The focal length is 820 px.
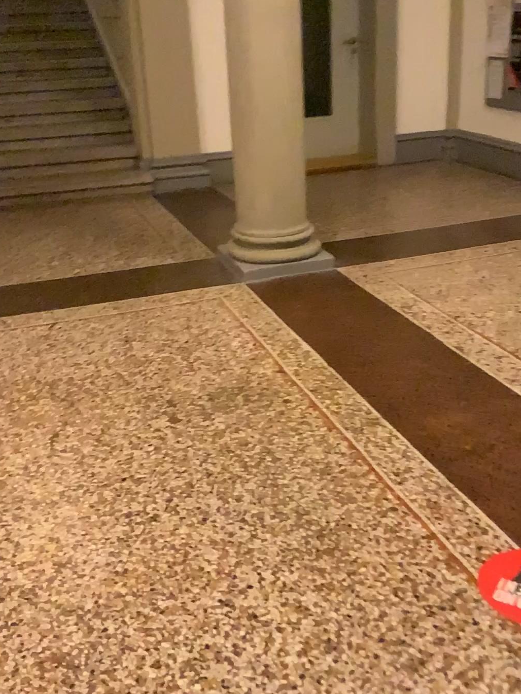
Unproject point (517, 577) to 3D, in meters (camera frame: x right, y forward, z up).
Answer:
(0.65, 2.07, -0.59)

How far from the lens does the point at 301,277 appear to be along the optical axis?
14.2 ft

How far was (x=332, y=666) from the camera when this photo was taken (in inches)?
72.4

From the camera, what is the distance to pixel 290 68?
4.10 metres

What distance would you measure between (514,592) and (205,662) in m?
0.78

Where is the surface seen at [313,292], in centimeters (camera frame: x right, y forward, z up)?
(27, 410, 28)

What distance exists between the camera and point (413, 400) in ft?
9.82

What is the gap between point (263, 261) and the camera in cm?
436

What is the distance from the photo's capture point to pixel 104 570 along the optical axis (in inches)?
85.9

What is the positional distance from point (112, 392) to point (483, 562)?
1575mm

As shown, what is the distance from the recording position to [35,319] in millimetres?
3916

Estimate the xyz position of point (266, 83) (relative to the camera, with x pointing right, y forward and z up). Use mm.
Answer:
(32, 4078, 1325)

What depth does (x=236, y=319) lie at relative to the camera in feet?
12.5

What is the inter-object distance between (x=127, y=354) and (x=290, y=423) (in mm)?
934

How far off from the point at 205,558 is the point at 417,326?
1781 mm

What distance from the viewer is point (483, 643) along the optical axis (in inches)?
74.2

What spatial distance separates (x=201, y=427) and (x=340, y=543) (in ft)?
2.62
